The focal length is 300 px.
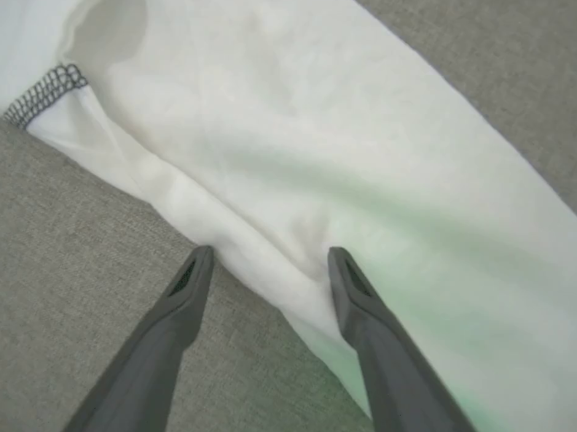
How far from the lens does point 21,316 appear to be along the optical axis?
0.098m

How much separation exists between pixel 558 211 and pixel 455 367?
0.069 m

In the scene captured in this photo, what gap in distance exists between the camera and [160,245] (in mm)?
102

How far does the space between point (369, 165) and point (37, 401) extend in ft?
0.459

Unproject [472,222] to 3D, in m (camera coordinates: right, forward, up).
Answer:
(0.065, 0.111, -0.002)

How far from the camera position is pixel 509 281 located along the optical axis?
0.371 ft

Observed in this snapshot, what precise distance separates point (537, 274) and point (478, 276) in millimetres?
24

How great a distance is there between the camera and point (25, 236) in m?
0.099

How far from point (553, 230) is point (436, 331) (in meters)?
0.057

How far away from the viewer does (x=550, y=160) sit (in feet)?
0.376

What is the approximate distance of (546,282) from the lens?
113mm

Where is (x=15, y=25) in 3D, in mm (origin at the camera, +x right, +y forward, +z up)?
(-96, 98, 68)

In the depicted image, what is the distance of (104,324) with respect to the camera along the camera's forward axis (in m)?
0.099

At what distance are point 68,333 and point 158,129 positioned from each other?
0.252 ft

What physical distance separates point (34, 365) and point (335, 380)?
10.4 cm

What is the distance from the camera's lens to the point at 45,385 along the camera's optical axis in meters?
0.097

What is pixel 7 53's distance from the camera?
0.096 m

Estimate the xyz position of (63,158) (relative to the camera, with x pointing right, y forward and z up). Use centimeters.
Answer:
(-8.0, 10.2, 2.0)
